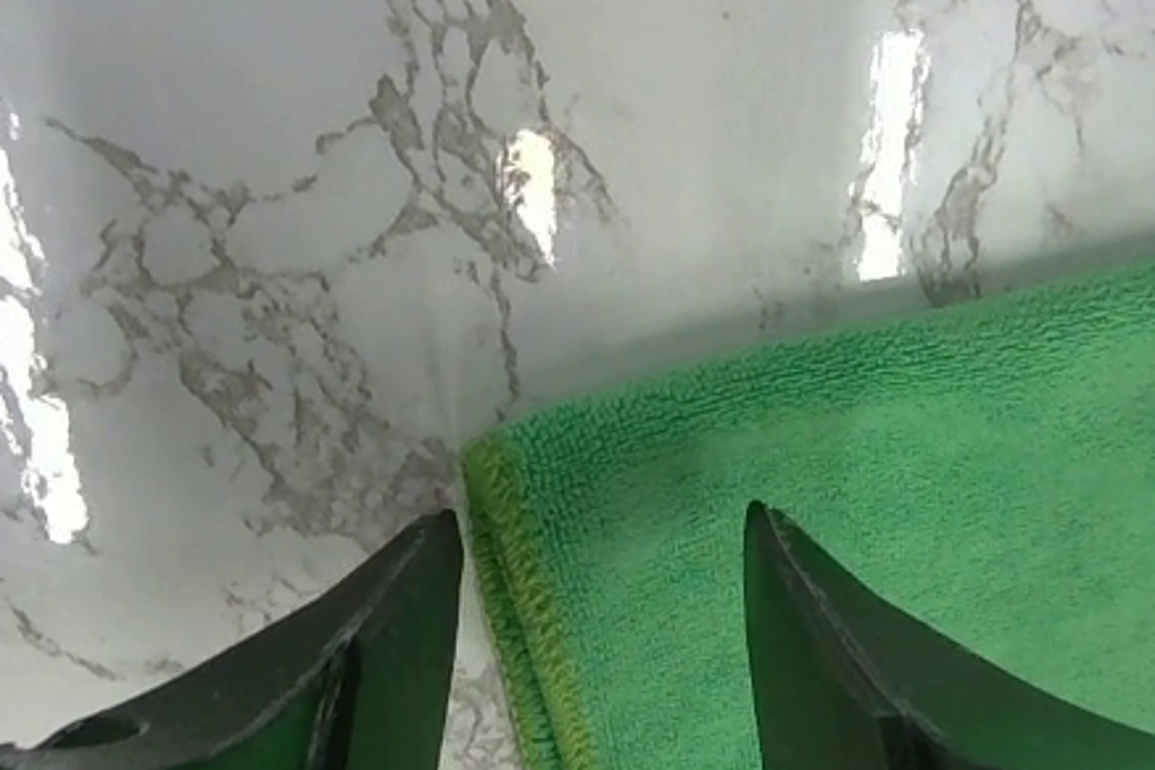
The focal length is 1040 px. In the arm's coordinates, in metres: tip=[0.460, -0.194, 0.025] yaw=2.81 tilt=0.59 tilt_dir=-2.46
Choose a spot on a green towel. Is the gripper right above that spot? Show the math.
Green towel: pixel (1148, 481)
Where the gripper would land: (585, 519)
Offset right in the image: about 0.111 m
Offset up in the image: about -0.013 m (as if seen from straight overhead; perspective puts the point's pixel above the landing spot)
Image right, in the arm's axes = (cos(yaw), sin(yaw)) = (cos(2.81), sin(2.81)) = (-0.946, 0.326)
Image up, in the arm's axes = (-sin(yaw), cos(yaw)) = (-0.326, -0.946)
Move = offset right * image right + offset up * image up = 0.111 * (-0.946, 0.326) + (-0.013) * (-0.326, -0.946) = (-0.101, 0.048) m
Target = tip + move = (0.460, -0.194) + (-0.101, 0.048) = (0.359, -0.146) m
Length of the move = sqrt((-0.101)^2 + 0.048^2) = 0.112 m
Lined up (within 0.02 m)? 0.112 >= 0.02, so no
